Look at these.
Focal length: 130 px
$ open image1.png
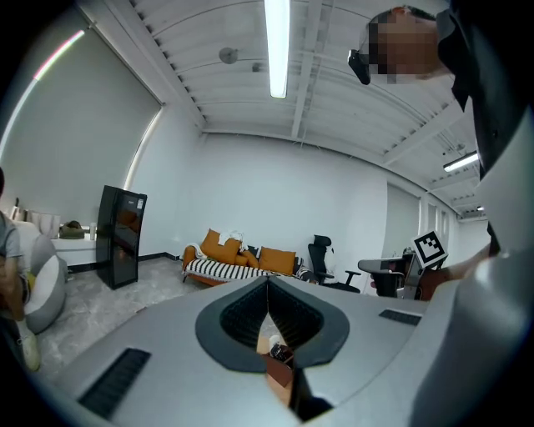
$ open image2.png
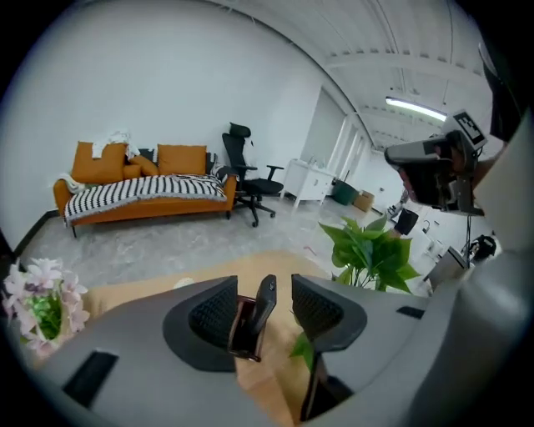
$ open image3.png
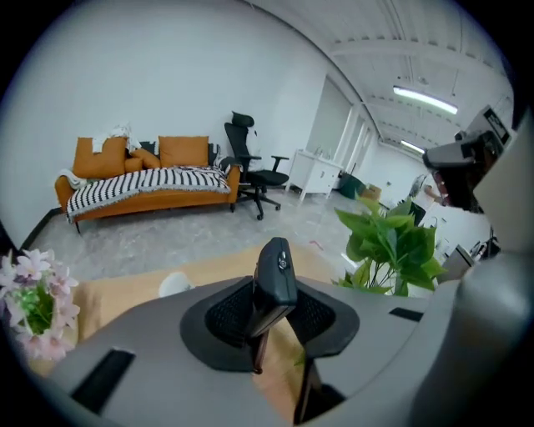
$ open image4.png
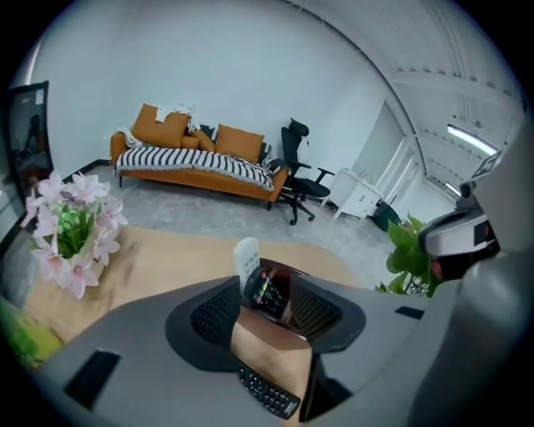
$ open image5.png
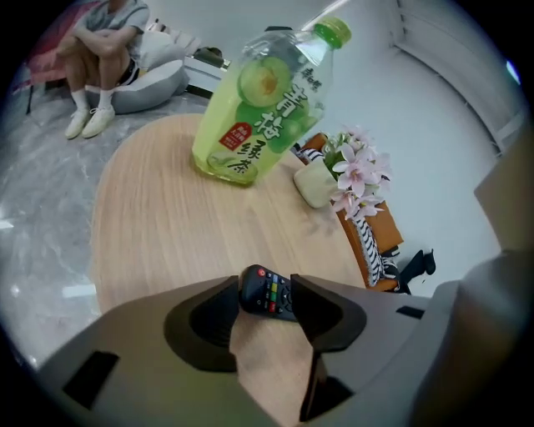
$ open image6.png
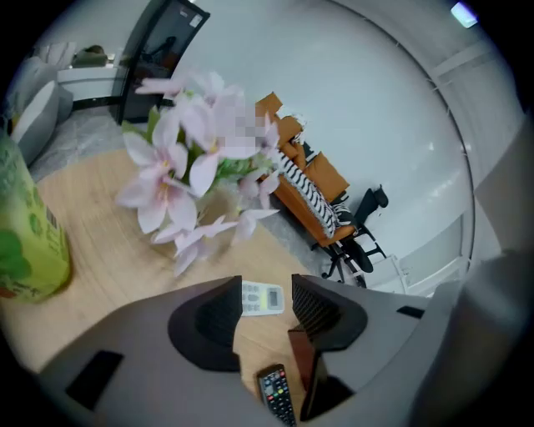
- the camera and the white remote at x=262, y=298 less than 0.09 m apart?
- no
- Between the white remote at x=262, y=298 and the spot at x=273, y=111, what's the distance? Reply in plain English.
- Measured point to point, the white remote at x=262, y=298 and the spot at x=273, y=111 are 1.40 m apart.
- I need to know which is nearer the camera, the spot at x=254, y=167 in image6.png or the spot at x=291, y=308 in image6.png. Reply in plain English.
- Of the spot at x=291, y=308 in image6.png and the spot at x=254, y=167 in image6.png, the one nearer the lens is the spot at x=254, y=167 in image6.png.
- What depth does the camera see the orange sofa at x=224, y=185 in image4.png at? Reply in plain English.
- The camera is separated from the orange sofa at x=224, y=185 in image4.png by 1.07 m.
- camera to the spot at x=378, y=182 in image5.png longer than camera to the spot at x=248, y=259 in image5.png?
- yes
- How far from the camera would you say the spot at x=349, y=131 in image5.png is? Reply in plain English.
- The estimated depth of the spot at x=349, y=131 in image5.png from the camera is 0.19 m.
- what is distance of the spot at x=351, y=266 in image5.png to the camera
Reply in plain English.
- From where the picture was taken, the spot at x=351, y=266 in image5.png is about 0.30 m away.
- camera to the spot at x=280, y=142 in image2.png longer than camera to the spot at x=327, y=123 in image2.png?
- no
